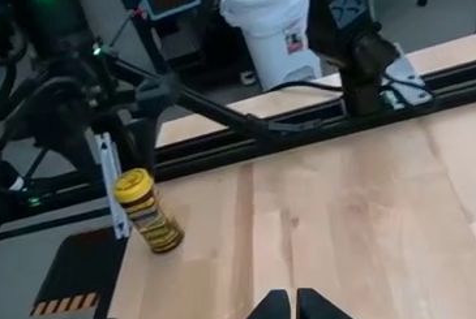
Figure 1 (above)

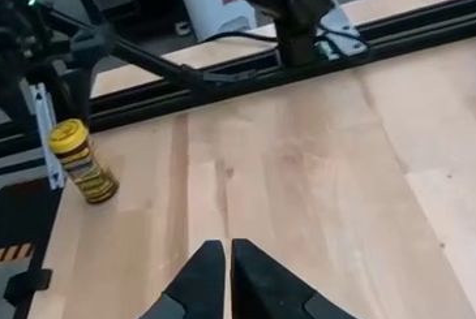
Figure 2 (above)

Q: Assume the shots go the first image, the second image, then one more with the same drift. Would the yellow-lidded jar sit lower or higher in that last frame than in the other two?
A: Higher.
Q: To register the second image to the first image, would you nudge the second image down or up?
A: Down.
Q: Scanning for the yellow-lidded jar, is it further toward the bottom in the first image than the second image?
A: Yes.
